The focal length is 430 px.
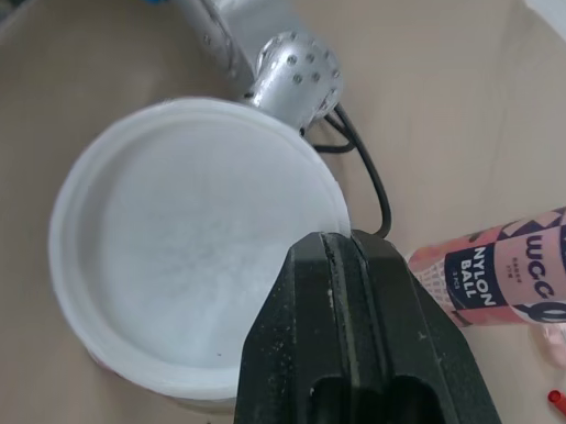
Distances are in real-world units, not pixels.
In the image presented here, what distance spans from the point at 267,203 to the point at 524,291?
197 millimetres

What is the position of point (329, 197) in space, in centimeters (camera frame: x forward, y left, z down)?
(10.4, -1.1, -0.4)

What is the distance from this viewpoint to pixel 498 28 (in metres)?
0.487

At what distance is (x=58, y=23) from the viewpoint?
260mm

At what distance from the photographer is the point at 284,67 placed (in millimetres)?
237

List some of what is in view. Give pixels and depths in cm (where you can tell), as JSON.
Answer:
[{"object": "white lid", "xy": [190, 237], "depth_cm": 11.0}, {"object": "pink tube", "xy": [530, 270], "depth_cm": 23.4}, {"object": "desk", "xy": [80, 71]}]

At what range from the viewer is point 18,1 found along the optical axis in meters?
0.253

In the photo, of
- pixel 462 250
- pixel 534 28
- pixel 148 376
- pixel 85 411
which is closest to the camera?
pixel 148 376

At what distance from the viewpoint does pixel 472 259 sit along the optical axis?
10.58 inches

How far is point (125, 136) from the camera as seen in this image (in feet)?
0.336

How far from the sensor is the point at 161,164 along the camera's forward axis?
0.108m

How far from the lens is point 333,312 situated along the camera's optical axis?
64 millimetres

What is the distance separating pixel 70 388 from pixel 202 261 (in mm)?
159

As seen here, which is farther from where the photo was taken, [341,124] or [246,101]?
[341,124]

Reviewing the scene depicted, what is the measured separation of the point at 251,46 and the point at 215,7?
2.9 centimetres

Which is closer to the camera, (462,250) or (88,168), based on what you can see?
(88,168)

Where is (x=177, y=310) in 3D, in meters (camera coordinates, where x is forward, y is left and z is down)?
(0.105, 0.025, 0.023)
